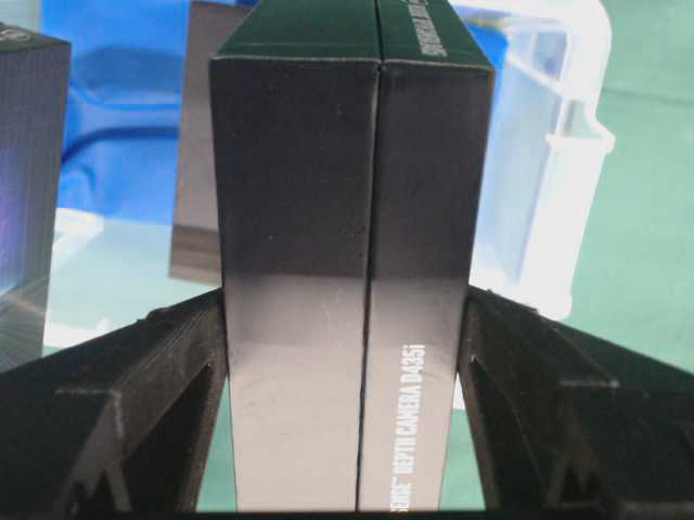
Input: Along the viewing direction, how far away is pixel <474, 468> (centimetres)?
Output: Roughly 54.7 cm.
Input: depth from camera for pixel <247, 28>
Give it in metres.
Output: Its depth is about 0.135 m.
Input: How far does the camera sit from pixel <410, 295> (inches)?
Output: I'd say 5.6 in.
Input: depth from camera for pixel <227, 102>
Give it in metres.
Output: Close to 0.120 m.
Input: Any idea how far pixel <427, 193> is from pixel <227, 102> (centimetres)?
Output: Around 3.9 cm.
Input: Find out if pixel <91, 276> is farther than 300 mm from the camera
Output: yes
